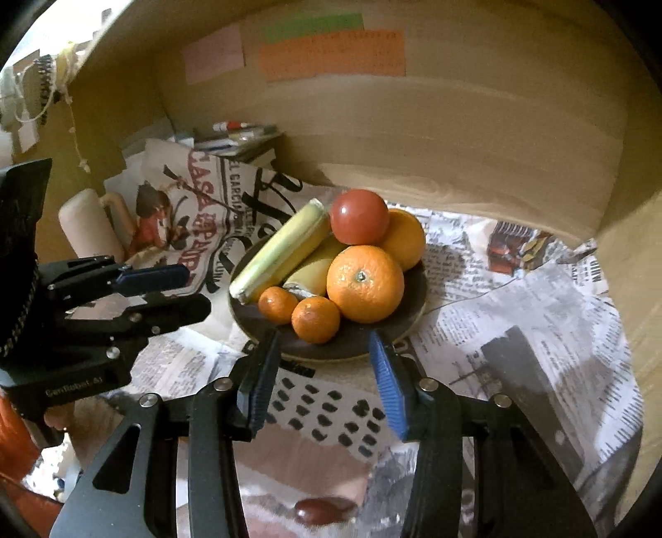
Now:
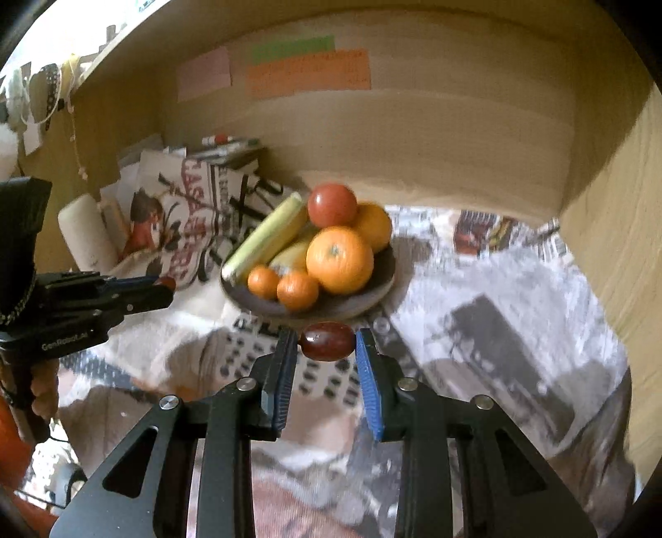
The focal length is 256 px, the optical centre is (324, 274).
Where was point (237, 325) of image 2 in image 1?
[247, 349]
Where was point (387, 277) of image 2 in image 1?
[417, 304]
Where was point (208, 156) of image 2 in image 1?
[219, 146]
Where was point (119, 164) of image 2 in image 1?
[124, 154]
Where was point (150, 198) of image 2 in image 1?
[156, 191]
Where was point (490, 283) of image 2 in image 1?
[524, 311]
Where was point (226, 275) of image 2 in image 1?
[235, 293]
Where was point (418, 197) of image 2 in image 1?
[452, 201]
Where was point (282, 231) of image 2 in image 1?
[301, 243]
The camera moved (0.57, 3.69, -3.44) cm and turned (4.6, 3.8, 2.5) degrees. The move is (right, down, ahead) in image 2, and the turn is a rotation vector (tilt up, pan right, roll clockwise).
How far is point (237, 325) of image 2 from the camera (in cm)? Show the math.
In image 1: (247, 349)
Lens distortion: small
With the camera's turn undone = (247, 349) rotated by (-4.6, -3.8, -2.5) degrees = (230, 378)
Disparity in y = 378 − 325 = 53 px
Pixels from centre = 378 − 274 = 104 px
Depth = (focal length × move down − pixels from centre × move ahead) ÷ disparity = (256 × 3.69 − 104 × (-3.44)) ÷ 53 = (944.64 − (-357.76)) ÷ 53 = 1302.4 ÷ 53 = 24.6 cm
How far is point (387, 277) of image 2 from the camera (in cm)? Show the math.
In image 1: (417, 304)
Lens distortion: small
With the camera's turn undone = (417, 304) rotated by (-4.6, -3.8, -2.5) degrees = (401, 320)
Disparity in y = 320 − 277 = 43 px
Pixels from centre = 320 − 274 = 46 px
Depth = (focal length × move down − pixels from centre × move ahead) ÷ disparity = (256 × 3.69 − 46 × (-3.44)) ÷ 43 = (944.64 − (-158.24)) ÷ 43 = 1102.88 ÷ 43 = 25.6 cm
